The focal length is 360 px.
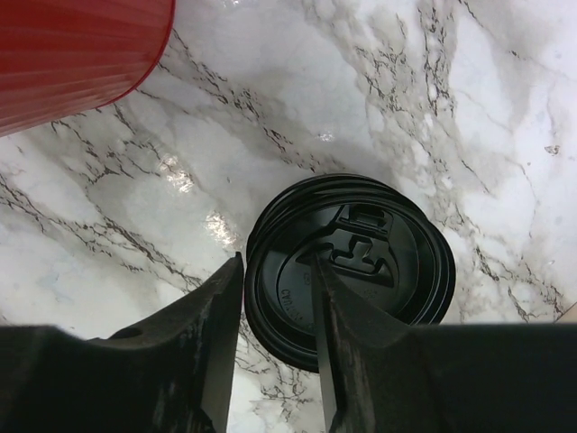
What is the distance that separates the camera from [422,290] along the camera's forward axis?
0.547 ft

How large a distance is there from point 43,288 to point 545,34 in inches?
11.30

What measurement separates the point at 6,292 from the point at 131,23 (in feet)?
0.580

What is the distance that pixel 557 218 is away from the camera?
19.9 cm

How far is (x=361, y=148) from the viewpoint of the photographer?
176 millimetres

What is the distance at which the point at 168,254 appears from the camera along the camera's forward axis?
195mm

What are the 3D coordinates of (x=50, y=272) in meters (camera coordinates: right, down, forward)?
(-0.135, 0.030, 0.195)

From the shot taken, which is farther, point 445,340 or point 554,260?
point 554,260

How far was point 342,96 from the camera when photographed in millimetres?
165

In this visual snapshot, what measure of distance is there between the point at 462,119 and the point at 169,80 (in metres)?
0.140

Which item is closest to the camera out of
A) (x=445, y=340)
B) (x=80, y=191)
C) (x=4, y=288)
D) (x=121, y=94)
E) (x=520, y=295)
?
(x=445, y=340)

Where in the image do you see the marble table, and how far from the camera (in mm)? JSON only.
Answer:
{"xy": [270, 108], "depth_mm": 165}

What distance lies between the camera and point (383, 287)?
0.550ft

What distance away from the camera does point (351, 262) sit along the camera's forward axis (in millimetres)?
163

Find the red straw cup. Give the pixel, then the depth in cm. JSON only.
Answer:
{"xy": [72, 54], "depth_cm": 8.6}

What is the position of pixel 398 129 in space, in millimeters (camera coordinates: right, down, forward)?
(52, -43, 173)

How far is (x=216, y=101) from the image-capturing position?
0.163m

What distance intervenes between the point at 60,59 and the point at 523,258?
0.239 meters

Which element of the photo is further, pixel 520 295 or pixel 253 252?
pixel 520 295
